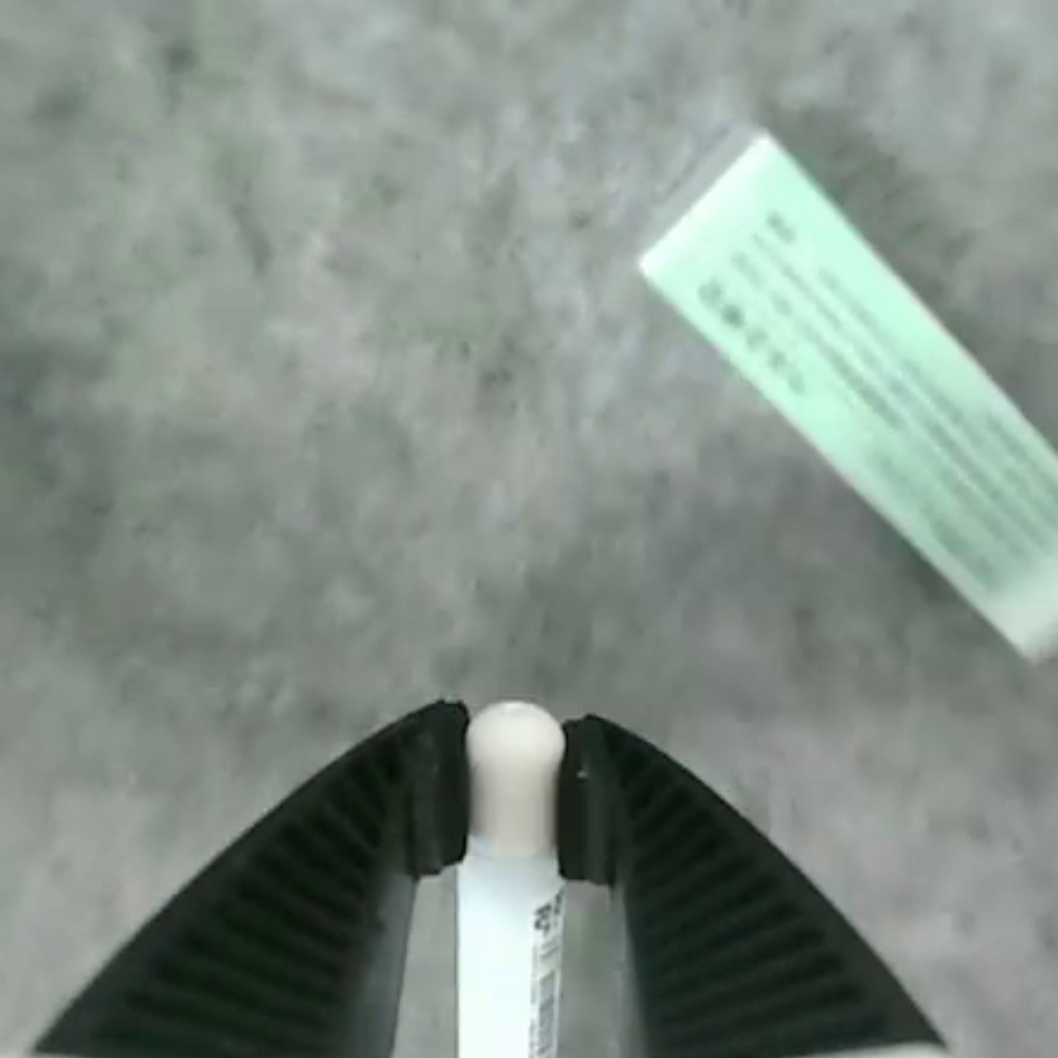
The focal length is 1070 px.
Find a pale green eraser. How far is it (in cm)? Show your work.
Location: (935, 426)
Edge pixels: (839, 473), (961, 350)
Span in the image = √((961 - 839)² + (473 - 350)²) = 173 px
True span ≈ 1.7 cm
Distance from the camera = focal length × true span / span in the image = 1070 × 1.7 / 173 = 10.5 cm
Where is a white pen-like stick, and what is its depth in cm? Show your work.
Location: (507, 878)
Edge pixels: (457, 920), (561, 922)
Span in the image = √((561 - 457)² + (922 - 920)²) = 104 px
True span ≈ 1.3 cm
Distance from the camera = focal length × true span / span in the image = 1070 × 1.3 / 104 = 13.4 cm
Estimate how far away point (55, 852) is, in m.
0.14
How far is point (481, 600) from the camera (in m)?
0.13
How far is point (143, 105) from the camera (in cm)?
10.7
